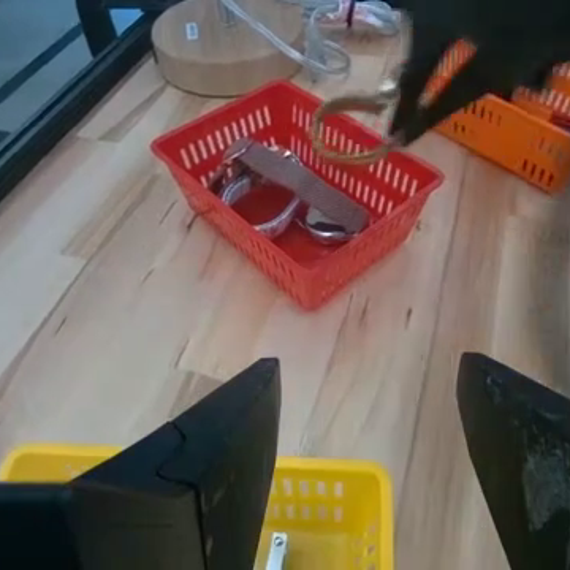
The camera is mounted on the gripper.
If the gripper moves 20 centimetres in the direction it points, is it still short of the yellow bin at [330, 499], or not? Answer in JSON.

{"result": false}

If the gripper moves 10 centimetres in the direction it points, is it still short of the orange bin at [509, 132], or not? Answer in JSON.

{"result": true}

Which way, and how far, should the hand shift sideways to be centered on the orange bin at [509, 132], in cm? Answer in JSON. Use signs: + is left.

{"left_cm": -11.7}

